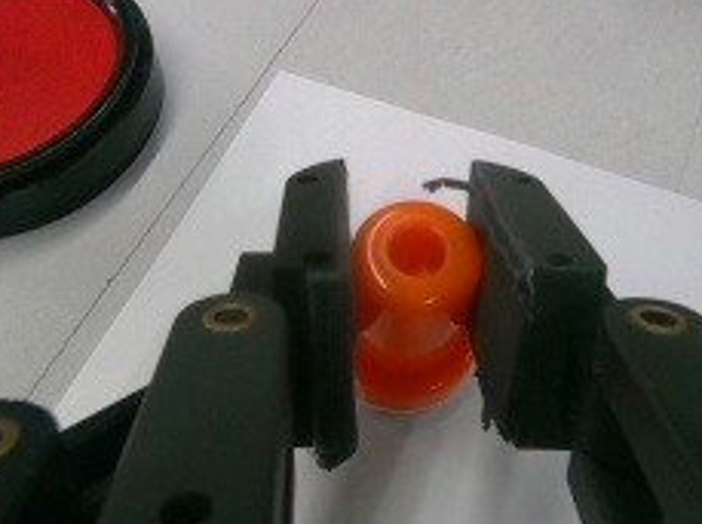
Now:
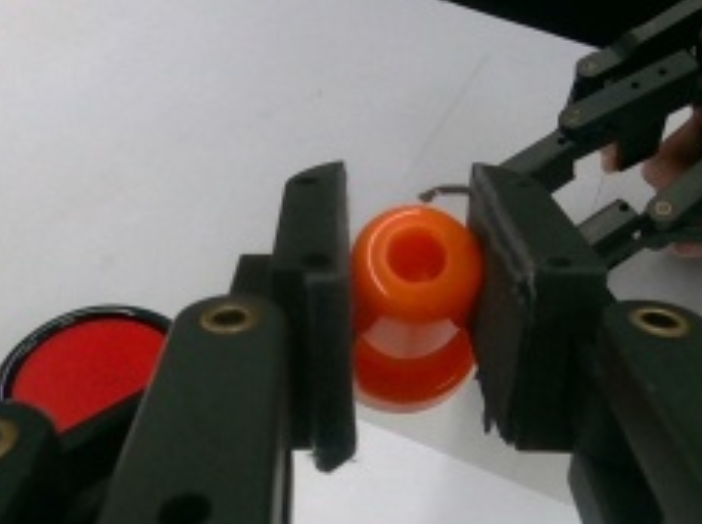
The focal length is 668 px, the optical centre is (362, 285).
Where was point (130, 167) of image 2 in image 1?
out of view
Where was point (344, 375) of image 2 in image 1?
on the gripper
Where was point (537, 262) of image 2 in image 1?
on the gripper
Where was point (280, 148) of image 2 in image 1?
out of view
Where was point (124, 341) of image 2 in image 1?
[17, 6]
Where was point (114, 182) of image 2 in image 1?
out of view
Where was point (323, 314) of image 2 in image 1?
on the gripper
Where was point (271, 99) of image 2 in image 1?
out of view
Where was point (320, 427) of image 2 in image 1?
on the gripper
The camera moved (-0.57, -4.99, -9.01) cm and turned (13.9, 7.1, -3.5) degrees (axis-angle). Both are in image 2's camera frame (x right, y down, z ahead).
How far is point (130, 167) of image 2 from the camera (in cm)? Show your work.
Same point in image 1: out of view, so can't triangulate
Estimated depth ≈ 31.3 cm
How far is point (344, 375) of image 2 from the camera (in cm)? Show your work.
Same point in image 1: it moves with the camera, so can't triangulate
Estimated depth ≈ 8.0 cm
